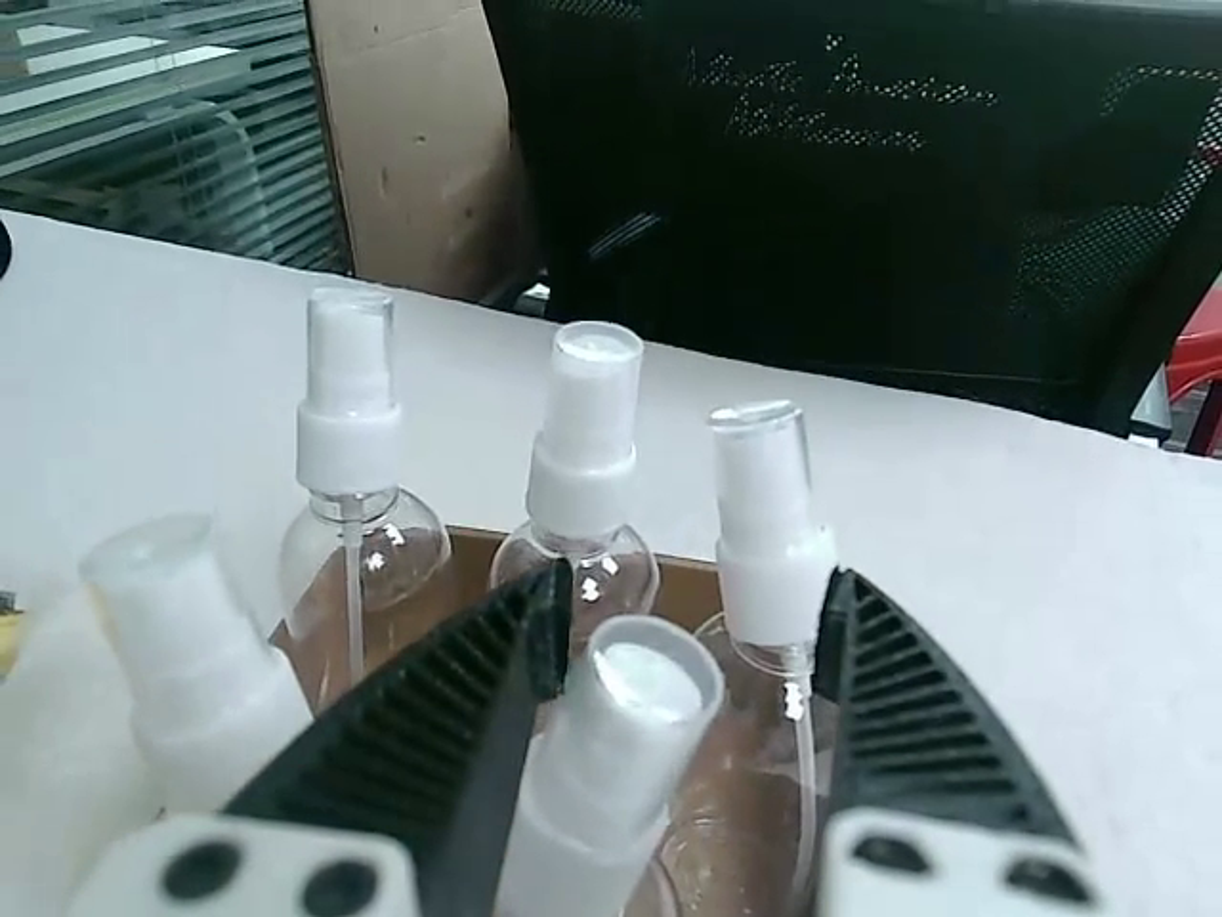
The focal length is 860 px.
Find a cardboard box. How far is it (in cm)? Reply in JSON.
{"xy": [430, 180], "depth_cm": 129.8}
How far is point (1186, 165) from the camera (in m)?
0.435
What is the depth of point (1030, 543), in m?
0.358
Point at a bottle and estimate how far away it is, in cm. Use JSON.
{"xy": [757, 447], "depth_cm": 13.1}
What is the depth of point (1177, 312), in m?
0.509
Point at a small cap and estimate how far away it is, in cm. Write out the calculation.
Location: (583, 459)
Edge pixels: (543, 422), (632, 436)
Size in the image = sqrt((632 - 543)^2 + (436 - 422)^2) = 90 px
Real size: about 1.8 cm
Depth = focal length * real size / size in the image = 860 * 1.8 / 90 = 17.2 cm
